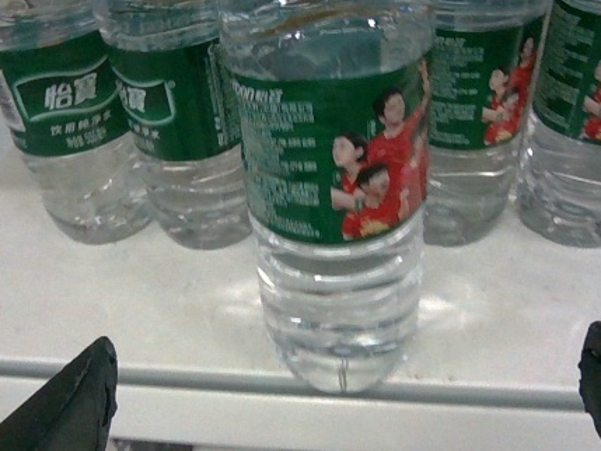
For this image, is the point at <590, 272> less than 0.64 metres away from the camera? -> yes
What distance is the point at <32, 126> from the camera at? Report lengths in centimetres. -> about 25.8 centimetres
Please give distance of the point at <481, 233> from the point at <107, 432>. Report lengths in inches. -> about 9.3 inches
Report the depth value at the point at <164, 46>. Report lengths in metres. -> about 0.225 metres
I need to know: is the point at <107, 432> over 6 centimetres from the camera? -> yes
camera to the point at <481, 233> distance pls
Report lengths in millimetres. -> about 290 millimetres
